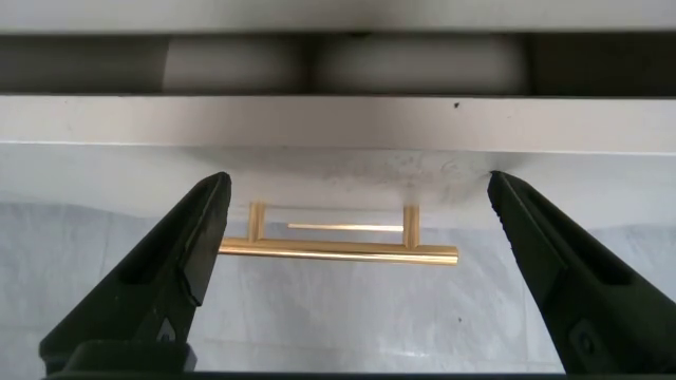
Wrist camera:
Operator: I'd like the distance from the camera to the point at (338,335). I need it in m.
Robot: The camera is 0.646 metres from the point at (338,335).
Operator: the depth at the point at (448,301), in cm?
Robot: 60.8 centimetres, roughly.
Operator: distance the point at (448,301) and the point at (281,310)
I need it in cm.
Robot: Close to 31.5 centimetres.
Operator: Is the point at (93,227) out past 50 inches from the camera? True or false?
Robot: False.
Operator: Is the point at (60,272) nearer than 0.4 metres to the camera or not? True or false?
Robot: False.
